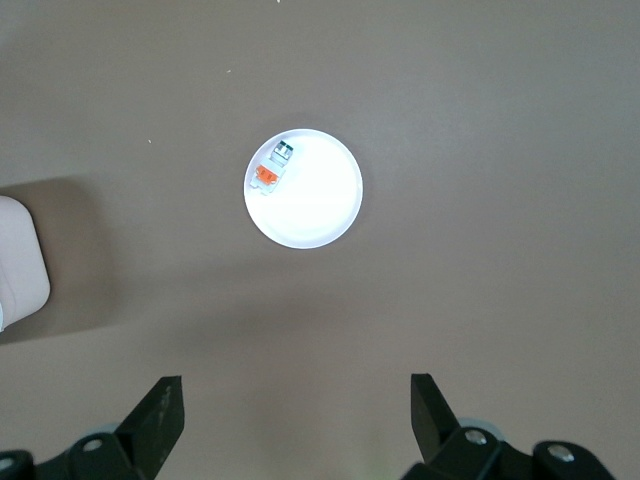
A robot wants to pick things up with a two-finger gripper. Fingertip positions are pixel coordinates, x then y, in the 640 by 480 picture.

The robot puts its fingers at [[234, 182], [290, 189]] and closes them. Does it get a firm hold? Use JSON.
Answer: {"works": true}

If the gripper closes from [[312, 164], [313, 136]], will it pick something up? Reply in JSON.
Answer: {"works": false, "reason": "too_narrow"}

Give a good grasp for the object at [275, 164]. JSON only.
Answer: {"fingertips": [[304, 151], [305, 123]]}

